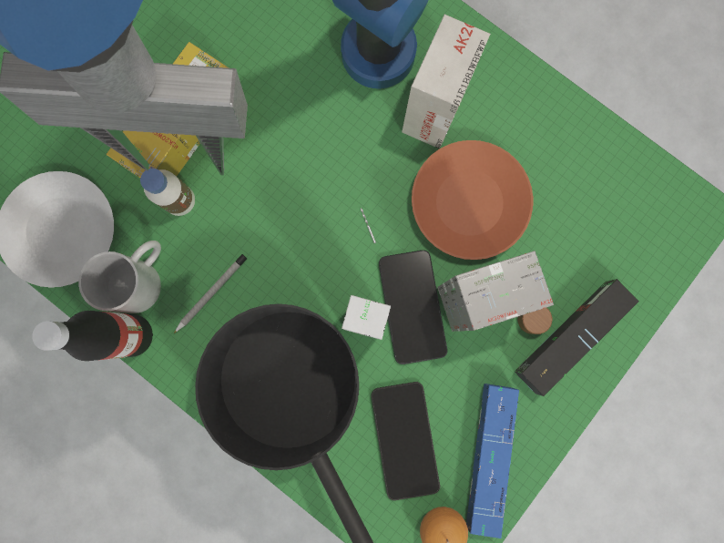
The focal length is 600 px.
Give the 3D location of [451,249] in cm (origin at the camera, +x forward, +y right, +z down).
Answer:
(84.1, 12.6, -3.1)

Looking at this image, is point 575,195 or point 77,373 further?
point 77,373

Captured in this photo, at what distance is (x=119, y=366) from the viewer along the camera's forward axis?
143.9 cm

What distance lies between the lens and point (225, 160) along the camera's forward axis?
0.87 metres

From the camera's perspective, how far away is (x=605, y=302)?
81.4 centimetres

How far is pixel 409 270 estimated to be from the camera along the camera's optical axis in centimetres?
85.0

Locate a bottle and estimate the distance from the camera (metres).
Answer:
[96, 335], 0.685 metres

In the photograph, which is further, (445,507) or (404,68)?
(404,68)

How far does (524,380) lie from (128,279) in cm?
57.6

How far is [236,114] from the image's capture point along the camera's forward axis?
406 millimetres

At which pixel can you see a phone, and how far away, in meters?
(405, 441), 0.824 meters

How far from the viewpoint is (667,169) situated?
87.5cm

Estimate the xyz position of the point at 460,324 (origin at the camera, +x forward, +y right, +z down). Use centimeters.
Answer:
(76.3, 12.6, 6.8)

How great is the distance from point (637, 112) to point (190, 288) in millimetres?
1223

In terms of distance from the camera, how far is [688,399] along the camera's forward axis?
1.44 meters

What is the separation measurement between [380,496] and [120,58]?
670mm

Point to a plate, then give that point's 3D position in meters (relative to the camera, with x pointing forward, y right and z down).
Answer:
[54,228], at (0.859, -0.443, -0.062)

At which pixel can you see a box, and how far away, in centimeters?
(443, 80), 71.7 centimeters

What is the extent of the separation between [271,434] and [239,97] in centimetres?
54.1

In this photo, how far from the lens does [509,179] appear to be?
0.86m

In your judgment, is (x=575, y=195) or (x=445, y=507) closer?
(x=445, y=507)
